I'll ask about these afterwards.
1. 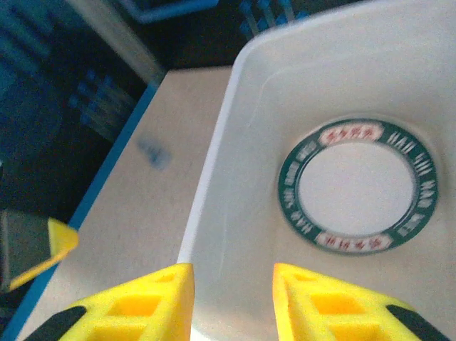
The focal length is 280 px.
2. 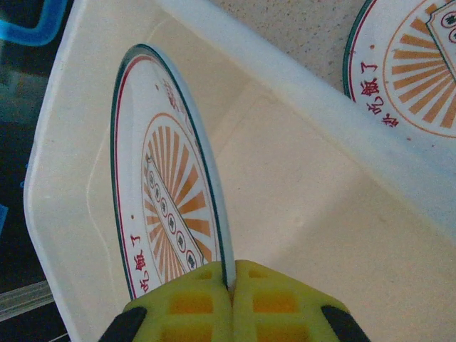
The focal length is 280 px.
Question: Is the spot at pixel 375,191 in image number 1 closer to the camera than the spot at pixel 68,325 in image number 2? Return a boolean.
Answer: False

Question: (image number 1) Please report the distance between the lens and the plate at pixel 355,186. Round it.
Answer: Around 14 inches.

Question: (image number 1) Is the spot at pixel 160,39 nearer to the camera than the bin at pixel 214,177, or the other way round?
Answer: The bin at pixel 214,177.

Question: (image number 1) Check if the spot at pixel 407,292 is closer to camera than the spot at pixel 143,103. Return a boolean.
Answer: True

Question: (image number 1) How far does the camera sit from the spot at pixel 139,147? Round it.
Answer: Around 25 inches.

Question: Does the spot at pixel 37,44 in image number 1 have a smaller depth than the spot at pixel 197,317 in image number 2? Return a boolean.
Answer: False

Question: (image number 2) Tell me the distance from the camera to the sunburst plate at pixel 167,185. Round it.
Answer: Around 6 inches.

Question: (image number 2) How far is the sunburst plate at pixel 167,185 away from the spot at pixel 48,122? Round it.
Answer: Around 6 inches.

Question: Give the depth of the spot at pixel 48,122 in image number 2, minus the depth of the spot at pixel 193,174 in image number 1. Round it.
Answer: -11 inches.

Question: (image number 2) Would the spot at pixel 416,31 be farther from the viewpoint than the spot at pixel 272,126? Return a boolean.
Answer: False

